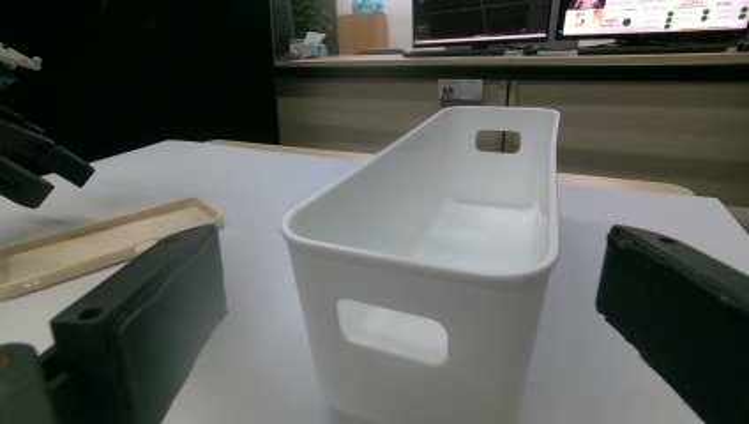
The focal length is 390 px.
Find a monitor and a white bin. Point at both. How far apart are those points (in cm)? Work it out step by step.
Monitor: at (479, 23), depth ≈ 167.1 cm
White bin: at (423, 242), depth ≈ 31.8 cm
Difference across the image ≈ 94.4 cm
Depth difference = 167.1 - 31.8 = 135.3 cm
Straight-line distance = √(difference across the image² + depth difference²) = √(94.4² + 135.3²) = 165.0 cm
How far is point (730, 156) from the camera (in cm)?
123.4
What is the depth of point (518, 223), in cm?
34.5
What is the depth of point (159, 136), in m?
1.596
